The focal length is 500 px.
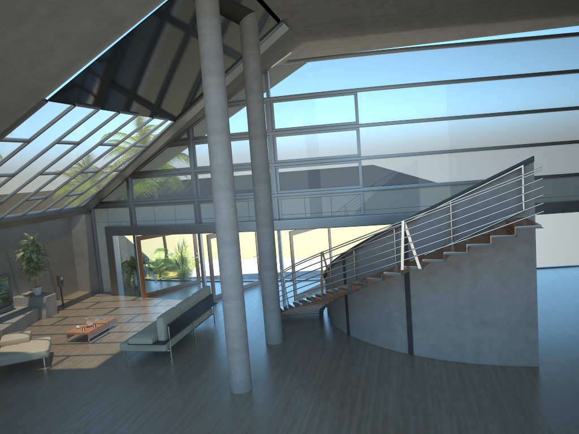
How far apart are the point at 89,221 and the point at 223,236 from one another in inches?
408

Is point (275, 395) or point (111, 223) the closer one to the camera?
point (275, 395)

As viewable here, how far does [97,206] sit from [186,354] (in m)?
8.06

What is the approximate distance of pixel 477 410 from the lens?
738 cm

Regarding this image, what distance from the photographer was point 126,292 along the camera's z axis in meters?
16.8

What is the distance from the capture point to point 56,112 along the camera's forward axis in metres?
9.30

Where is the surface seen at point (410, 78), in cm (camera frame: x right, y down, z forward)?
(329, -376, 1365)

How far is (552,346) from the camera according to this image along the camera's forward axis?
9.53 meters

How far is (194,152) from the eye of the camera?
15.1 meters

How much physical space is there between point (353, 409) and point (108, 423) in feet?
12.6

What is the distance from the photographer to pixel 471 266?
29.0ft

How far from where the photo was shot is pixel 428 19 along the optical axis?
12.4 m

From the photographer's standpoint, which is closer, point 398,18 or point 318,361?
point 318,361

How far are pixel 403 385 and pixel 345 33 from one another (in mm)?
8956

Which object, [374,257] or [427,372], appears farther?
[374,257]

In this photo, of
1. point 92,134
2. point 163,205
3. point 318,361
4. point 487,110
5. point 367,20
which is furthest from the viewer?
point 163,205

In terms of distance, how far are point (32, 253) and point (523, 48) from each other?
578 inches

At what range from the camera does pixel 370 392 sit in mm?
8215

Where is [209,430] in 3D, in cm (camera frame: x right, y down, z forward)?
(-118, 315, 738)

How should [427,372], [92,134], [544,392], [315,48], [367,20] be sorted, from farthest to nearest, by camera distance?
[315,48], [367,20], [92,134], [427,372], [544,392]

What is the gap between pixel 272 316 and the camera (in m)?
10.7

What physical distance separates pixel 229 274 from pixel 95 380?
12.1 ft

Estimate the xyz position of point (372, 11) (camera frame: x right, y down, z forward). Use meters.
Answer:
(1.87, -4.65, 11.31)
